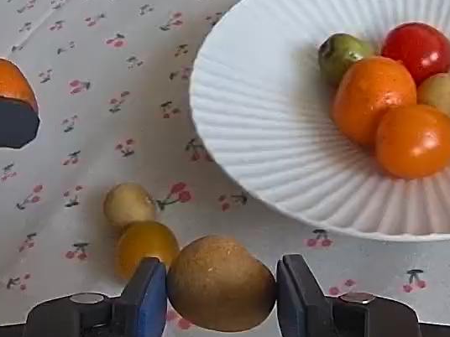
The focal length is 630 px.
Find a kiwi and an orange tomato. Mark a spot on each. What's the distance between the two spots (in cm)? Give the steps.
Kiwi: at (219, 288), depth ≈ 13.0 cm
Orange tomato: at (378, 84), depth ≈ 28.3 cm
Difference in the image plane ≈ 8.9 cm
Depth difference = 28.3 - 13.0 = 15.3 cm
Straight-line distance = sqrt(difference in the image plane^2 + depth difference^2) = sqrt(8.9^2 + 15.3^2) = 17.7 cm
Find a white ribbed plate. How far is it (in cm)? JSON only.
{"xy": [261, 99], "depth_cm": 31.8}
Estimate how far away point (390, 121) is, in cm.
26.6
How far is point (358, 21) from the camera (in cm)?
35.5
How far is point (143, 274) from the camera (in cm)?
12.2
